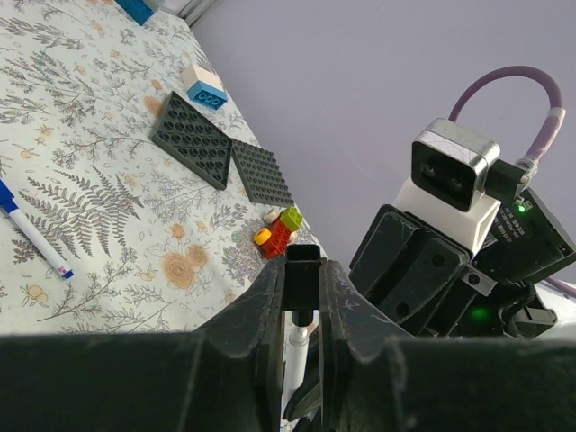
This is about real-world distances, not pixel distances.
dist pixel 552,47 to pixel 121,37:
0.69 m
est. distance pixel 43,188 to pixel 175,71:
0.38 m
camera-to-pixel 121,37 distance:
0.60 m
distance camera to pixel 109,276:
0.38 m
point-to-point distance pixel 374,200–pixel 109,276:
0.53 m
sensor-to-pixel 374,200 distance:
0.77 m
